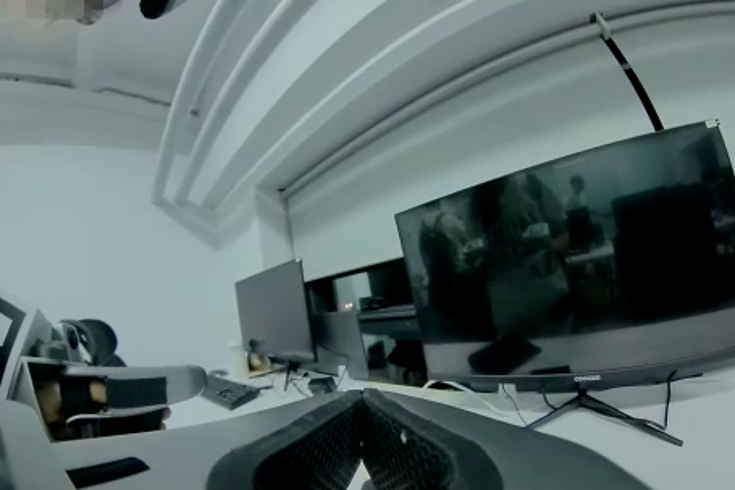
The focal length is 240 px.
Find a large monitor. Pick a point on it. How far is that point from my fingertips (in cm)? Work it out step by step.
Where the fingertips would meet: pixel (343, 387), depth ≈ 10.7 cm
Large monitor: pixel (273, 296), depth ≈ 92.0 cm
Forward = object depth − fingertip depth = 92.0 − 10.7 = 81.3 cm
Right of the fingertips ≈ -32.4 cm
Down from the fingertips ≈ 3.9 cm
Total distance = √(forward² + right² + down²) = √(81.3² + (-32.4)² + 3.9²) = 87.6 cm
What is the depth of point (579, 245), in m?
0.292
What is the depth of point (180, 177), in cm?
170.4
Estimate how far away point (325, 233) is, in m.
1.276
